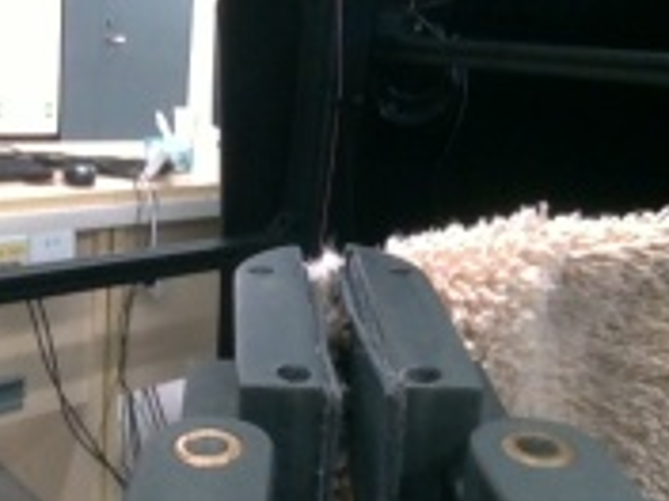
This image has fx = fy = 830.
Q1. Of point (317, 244) and point (146, 119), which one is farther from the camera? Answer in a sentence.
A1. Point (146, 119) is the more distant one.

Q2. Of point (165, 138) and point (583, 263), which one is farther from the camera? Answer in a sentence.
A2. Point (165, 138) is the more distant one.

Q3. Of point (302, 1) and point (655, 20), which one is farther from the camera? Answer in a sentence.
A3. Point (302, 1) is the more distant one.

Q4. Please tell me the depth of point (564, 168) as seen from the camera. A rough figure will do. Answer in a sentence.
A4. It's roughly 1.2 m from the lens.

Q5. Checking: how far is point (655, 20) from point (317, 244)? A rough figure will do. Tell me briefly.
A5. approx 0.6 m

Q6. how far apart point (302, 1) and point (146, 119)
A rough figure will do. Answer in a sentence.
A6. They're about 3.9 m apart.

